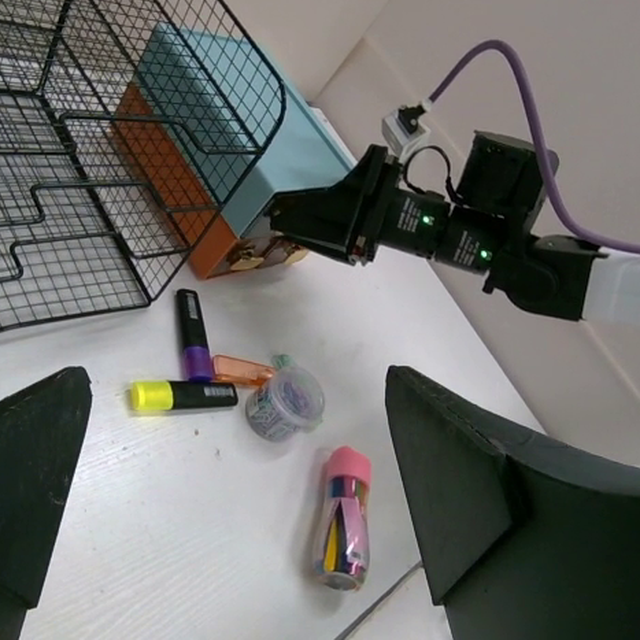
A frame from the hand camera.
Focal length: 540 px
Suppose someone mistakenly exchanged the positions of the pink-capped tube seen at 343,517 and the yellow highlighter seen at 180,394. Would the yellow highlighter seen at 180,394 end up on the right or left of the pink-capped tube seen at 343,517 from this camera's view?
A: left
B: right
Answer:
B
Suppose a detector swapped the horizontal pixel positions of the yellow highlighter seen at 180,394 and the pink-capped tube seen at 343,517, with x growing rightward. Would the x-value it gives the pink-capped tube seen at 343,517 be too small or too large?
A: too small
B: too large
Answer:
A
